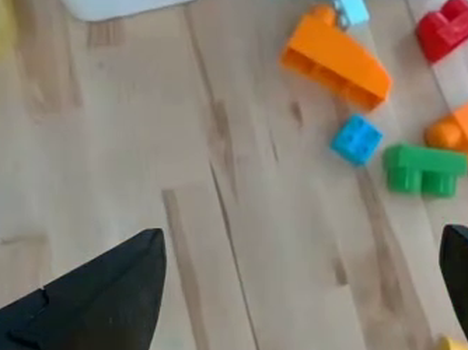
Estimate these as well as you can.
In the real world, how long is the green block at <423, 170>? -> about 6.7 centimeters
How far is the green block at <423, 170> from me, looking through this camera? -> about 37.9 centimeters
